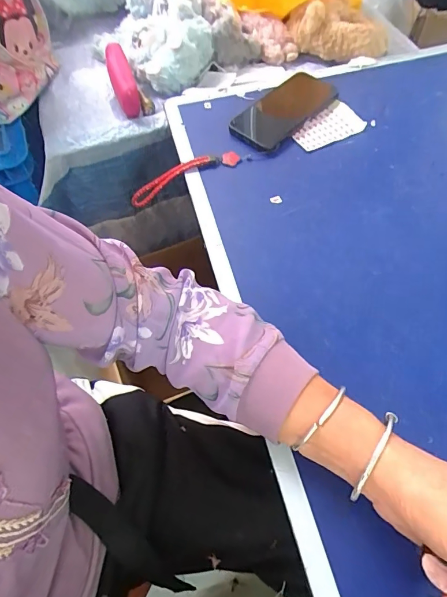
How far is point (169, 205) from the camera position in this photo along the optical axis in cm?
71.8

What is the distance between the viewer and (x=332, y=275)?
44.1 centimetres

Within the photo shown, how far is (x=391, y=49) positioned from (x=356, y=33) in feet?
0.26

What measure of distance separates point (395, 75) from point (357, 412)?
0.55 metres

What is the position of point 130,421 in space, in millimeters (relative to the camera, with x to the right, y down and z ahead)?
(-109, 145, 466)

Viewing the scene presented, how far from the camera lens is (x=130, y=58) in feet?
2.08

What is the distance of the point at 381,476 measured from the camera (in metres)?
0.26

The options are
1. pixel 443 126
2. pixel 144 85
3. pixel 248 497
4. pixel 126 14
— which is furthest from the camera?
pixel 126 14

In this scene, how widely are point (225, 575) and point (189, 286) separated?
676 mm

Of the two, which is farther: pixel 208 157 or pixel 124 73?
pixel 124 73

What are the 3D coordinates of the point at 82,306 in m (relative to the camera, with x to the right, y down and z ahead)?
(-0.104, 0.006, 0.291)

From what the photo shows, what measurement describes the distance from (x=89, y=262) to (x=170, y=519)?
30.6 cm

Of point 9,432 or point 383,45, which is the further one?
point 383,45

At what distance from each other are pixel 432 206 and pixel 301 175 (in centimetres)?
16.4

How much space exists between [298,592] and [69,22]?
92.3cm

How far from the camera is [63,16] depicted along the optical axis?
2.261ft

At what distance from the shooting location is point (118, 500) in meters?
0.42

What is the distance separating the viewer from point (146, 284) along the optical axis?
1.101 ft

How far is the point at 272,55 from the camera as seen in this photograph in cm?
65.2

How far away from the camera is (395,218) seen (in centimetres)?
47.9

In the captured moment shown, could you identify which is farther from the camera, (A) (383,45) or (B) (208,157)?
(A) (383,45)

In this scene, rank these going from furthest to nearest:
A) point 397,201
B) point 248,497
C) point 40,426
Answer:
point 397,201
point 248,497
point 40,426

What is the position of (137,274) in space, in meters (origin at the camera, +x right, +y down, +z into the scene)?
(-0.073, -0.020, 0.336)
